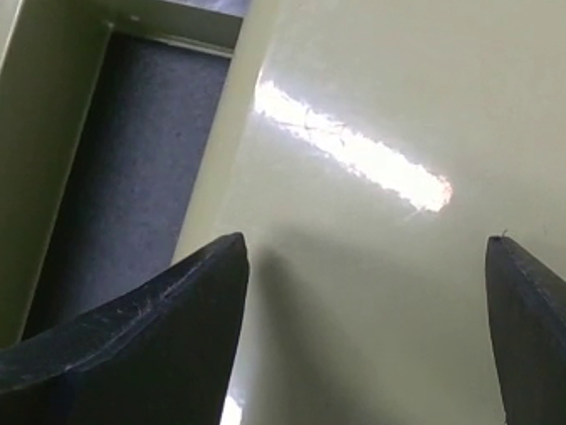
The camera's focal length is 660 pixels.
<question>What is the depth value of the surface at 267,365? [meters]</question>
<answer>0.160 meters</answer>
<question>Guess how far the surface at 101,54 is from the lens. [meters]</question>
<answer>0.294 meters</answer>
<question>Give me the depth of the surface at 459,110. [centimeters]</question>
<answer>15.2 centimeters</answer>
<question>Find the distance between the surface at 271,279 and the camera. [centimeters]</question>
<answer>16.2 centimeters</answer>
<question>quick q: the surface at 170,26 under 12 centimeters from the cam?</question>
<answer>no</answer>
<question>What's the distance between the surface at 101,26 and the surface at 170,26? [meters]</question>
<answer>0.033 meters</answer>
